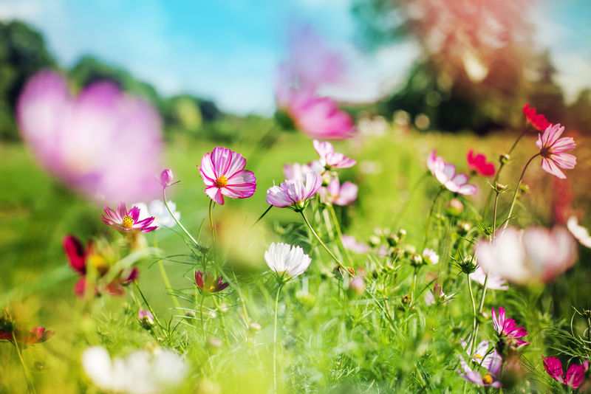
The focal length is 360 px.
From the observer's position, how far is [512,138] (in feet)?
7.29

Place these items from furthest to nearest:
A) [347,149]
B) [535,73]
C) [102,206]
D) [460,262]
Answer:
1. [535,73]
2. [347,149]
3. [460,262]
4. [102,206]

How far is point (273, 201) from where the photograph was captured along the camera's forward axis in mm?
341

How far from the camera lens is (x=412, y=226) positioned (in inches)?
31.1

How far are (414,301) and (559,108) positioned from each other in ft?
11.2

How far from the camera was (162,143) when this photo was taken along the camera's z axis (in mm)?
229

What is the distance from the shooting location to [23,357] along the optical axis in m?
0.33

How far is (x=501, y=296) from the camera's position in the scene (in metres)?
0.49

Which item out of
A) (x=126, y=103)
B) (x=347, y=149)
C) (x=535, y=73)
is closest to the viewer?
(x=126, y=103)

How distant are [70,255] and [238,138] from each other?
0.20 meters

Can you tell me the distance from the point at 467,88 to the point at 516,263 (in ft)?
35.0

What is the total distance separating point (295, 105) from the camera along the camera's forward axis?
0.29m

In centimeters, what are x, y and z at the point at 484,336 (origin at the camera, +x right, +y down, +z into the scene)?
(23, 17, 44)

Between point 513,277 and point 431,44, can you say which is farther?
point 431,44

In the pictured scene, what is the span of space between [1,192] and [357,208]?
9.87 ft

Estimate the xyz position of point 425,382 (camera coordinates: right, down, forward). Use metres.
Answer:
(0.12, 0.18, 0.35)

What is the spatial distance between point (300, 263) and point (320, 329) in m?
0.09

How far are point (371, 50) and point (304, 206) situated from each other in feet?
37.6

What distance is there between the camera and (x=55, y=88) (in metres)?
0.20

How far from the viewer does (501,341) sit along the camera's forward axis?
29 cm

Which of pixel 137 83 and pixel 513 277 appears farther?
pixel 137 83

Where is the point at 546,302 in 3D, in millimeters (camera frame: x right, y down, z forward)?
(481, 202, 694)
